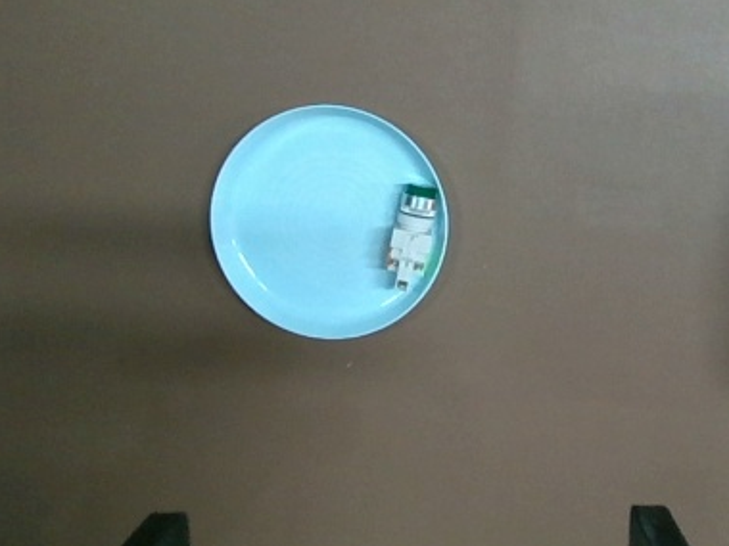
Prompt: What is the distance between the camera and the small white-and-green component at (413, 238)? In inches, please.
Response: 22.1

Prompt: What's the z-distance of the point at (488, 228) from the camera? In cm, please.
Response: 58.7

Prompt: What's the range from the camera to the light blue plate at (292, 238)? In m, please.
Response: 0.607

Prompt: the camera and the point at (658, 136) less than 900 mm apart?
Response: Yes.

